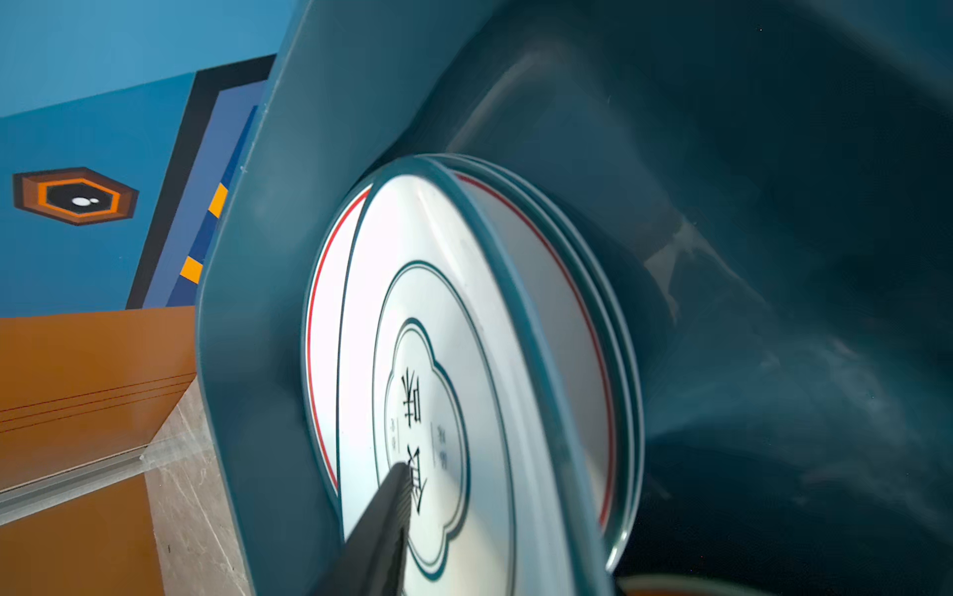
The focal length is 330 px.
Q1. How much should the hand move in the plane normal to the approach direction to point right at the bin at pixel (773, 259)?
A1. Right 3.3 inches and up 2.1 inches.

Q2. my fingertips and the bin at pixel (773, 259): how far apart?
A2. Approx. 4.0 inches.

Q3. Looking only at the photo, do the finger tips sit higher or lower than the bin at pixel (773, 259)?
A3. Lower.

